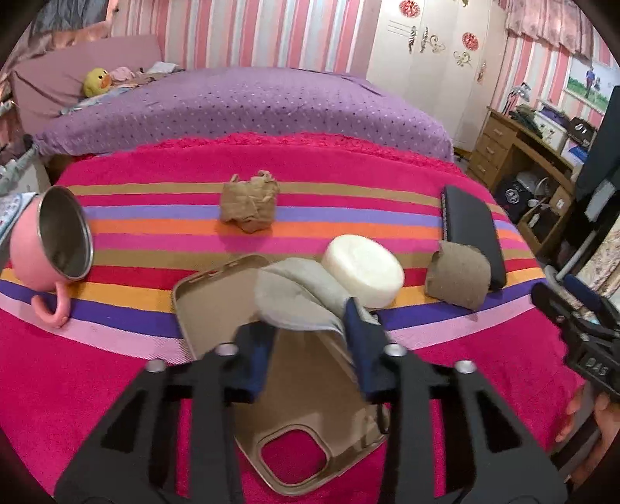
The grey face mask seen at [298, 299] sits 114 millimeters from the camera.
Between the white round puck seen at [364, 270] and the black wallet seen at [473, 233], the more distant from the lens is the black wallet.
The segment joining the grey face mask seen at [298, 299] and the black wallet seen at [473, 233] has a length of 212 millimeters.
The tan phone case seen at [271, 388] sits 112 millimeters from the camera.
Of the crumpled brown paper ball seen at [250, 207] and the spot at [347, 110], the one in front from the camera's view is the crumpled brown paper ball seen at [250, 207].
Between the spot at [486, 154] and the brown crushed paper cup seen at [457, 277], the nearer to the camera turns out to be the brown crushed paper cup seen at [457, 277].
The estimated depth of the spot at [412, 209] from the camera is 243 millimeters.
